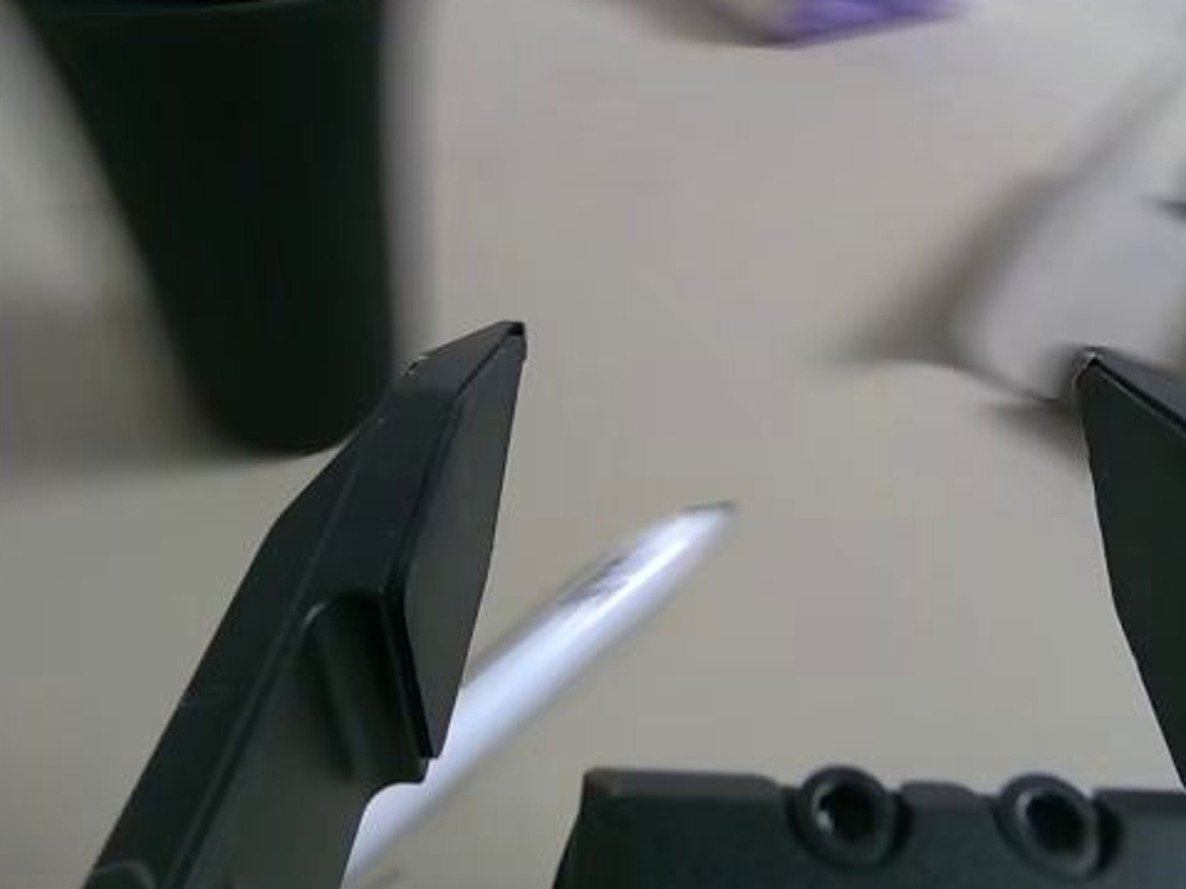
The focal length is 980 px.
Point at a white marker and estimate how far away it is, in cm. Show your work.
Position in the image: (642, 573)
Edge pixels: (499, 648), (545, 700)
Size in pixels = √((545 - 499)² + (700 - 648)²) = 69 px
True size ≈ 1.4 cm
Depth = focal length · true size / size in pixels = 980 · 1.4 / 69 = 19.9 cm
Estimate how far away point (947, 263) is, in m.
0.33
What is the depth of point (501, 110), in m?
0.38
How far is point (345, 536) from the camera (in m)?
0.08
